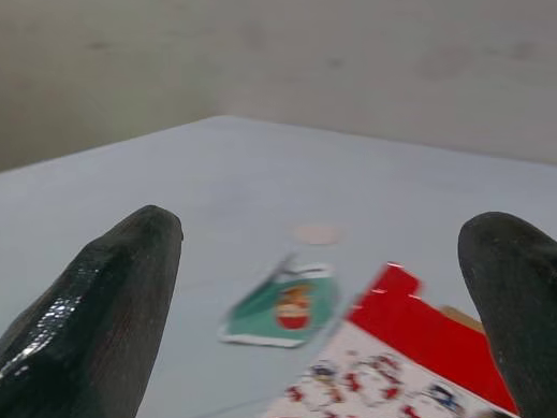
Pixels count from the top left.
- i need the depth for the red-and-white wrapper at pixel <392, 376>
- The red-and-white wrapper at pixel <392, 376> has a depth from the camera of 9.6 inches.
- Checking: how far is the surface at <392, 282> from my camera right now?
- The distance from the camera to the surface at <392, 282> is 11.6 inches.
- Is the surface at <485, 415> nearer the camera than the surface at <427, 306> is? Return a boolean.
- true
